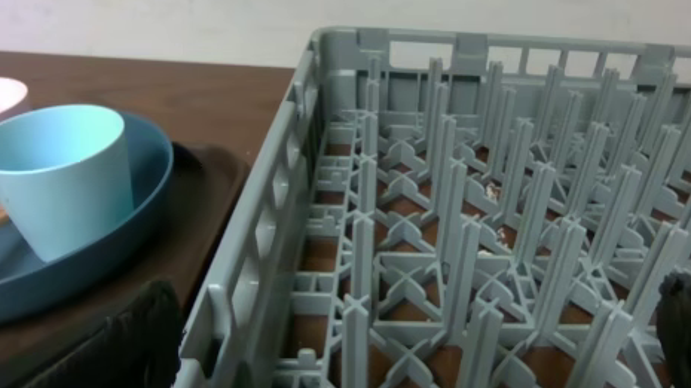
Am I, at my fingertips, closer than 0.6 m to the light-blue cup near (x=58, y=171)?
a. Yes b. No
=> a.
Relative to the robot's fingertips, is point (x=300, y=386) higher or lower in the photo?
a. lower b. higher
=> a.
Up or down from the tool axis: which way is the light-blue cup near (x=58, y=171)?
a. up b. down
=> b.
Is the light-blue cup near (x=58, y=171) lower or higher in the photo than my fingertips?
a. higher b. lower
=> a.
